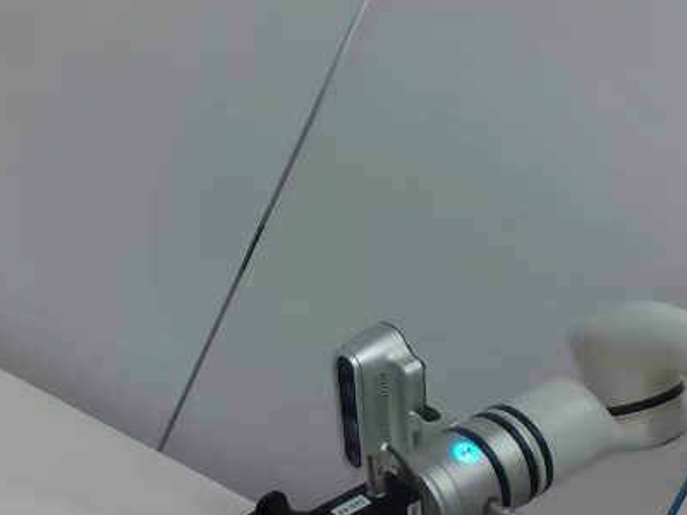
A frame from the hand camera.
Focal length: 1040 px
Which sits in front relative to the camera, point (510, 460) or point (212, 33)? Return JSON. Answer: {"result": "point (510, 460)"}
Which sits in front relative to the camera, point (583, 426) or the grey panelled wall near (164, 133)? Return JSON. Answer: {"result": "point (583, 426)"}
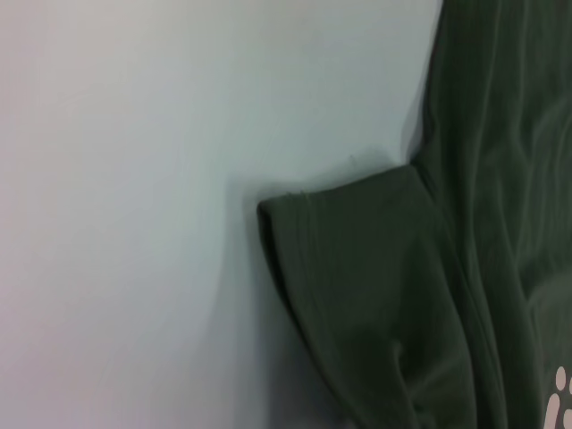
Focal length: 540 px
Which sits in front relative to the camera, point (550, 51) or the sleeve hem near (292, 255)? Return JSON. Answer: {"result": "sleeve hem near (292, 255)"}
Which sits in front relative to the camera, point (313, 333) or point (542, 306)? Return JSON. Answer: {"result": "point (313, 333)"}
